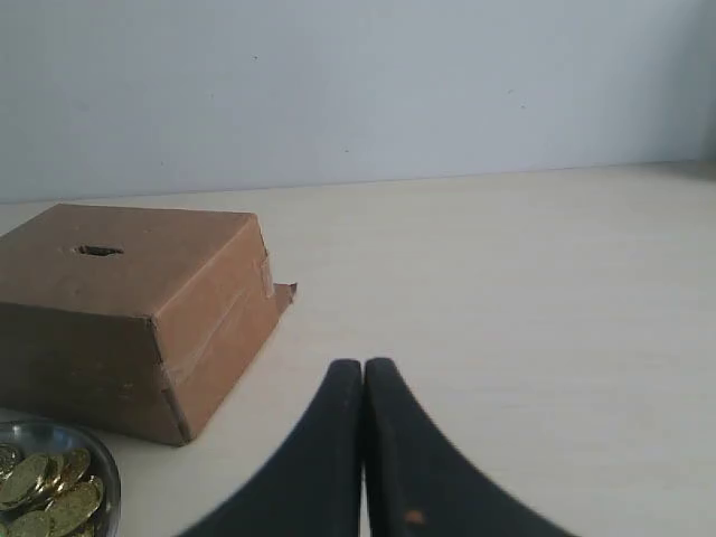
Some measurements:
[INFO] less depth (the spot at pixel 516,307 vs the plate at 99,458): The plate at 99,458.
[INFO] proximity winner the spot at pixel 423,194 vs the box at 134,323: The box at 134,323.
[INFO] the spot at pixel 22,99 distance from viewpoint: 70.5 cm.
